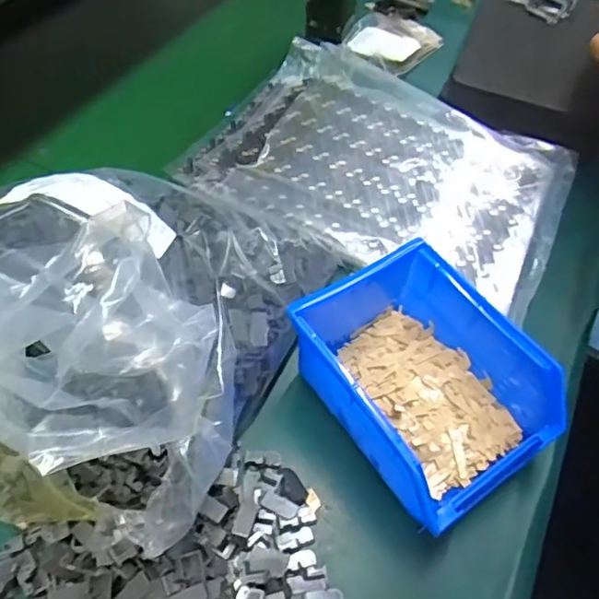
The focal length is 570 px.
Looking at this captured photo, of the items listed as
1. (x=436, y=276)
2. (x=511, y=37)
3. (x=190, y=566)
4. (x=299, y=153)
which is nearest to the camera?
(x=190, y=566)

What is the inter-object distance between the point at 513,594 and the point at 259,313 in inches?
8.26

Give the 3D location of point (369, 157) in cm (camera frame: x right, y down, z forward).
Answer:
(6.1, -12.4, 49.5)

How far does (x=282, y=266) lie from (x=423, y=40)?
1.336 ft

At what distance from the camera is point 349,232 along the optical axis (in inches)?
17.14

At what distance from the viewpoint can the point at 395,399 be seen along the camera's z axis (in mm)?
354

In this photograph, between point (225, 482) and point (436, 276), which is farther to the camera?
point (436, 276)

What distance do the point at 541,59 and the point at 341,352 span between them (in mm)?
381

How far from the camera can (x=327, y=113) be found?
0.53 metres

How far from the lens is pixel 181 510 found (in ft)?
0.99

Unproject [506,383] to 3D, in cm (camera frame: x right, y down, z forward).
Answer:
(12.6, 5.1, 34.7)

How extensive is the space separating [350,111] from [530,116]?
168mm

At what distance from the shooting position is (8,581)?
0.28 meters

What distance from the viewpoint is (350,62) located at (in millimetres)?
568

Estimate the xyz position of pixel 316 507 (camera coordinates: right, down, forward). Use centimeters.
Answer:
(1.0, 12.0, 32.9)

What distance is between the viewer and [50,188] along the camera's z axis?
32.0 cm

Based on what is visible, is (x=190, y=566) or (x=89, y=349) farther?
(x=190, y=566)

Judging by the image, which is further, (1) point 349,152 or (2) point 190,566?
(1) point 349,152

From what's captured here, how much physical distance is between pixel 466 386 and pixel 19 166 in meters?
0.42

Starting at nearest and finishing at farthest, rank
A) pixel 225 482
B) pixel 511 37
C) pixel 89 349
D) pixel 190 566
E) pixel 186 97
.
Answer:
pixel 89 349 → pixel 190 566 → pixel 225 482 → pixel 511 37 → pixel 186 97

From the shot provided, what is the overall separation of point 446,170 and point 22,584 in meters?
0.42

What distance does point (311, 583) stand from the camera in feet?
0.99

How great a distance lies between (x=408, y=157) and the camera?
501 millimetres
